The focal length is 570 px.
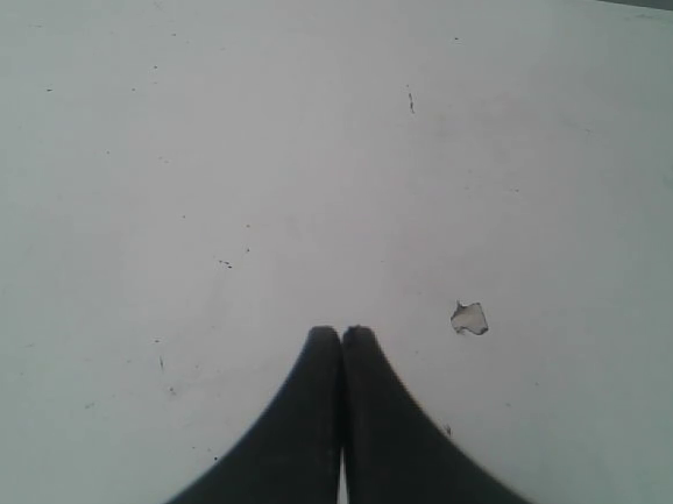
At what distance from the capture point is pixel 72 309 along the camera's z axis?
11.07 inches

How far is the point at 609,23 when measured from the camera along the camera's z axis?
55.6cm

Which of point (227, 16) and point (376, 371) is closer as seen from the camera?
point (376, 371)

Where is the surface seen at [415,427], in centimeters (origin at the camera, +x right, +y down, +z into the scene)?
(1.1, 2.4, 8.1)

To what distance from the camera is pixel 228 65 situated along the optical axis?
1.426 feet

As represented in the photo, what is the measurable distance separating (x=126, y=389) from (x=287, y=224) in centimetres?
12.8

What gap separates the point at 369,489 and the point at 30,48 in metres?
0.455

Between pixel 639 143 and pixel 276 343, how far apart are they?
0.327 meters

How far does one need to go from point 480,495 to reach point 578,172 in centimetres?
38.3

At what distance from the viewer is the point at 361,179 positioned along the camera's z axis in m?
0.372

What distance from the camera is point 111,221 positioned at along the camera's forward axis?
32.1 centimetres

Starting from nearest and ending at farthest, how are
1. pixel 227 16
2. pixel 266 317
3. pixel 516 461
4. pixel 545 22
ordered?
1. pixel 516 461
2. pixel 266 317
3. pixel 227 16
4. pixel 545 22

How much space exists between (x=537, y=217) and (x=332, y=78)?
18.8 centimetres

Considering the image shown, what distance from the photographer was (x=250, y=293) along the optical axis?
0.302 metres

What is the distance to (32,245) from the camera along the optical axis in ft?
0.996

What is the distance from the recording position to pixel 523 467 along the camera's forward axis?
260mm

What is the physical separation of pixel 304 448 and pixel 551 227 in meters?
0.327

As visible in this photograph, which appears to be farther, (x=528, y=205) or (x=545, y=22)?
(x=545, y=22)

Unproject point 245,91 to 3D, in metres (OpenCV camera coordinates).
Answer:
(-0.068, -0.119, 0.417)

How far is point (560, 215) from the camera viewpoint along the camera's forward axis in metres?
0.376

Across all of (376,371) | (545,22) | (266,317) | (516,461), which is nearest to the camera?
(376,371)

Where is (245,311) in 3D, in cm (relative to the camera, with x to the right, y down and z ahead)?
(-4.7, 3.0, 29.4)

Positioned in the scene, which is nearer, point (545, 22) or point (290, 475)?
point (290, 475)
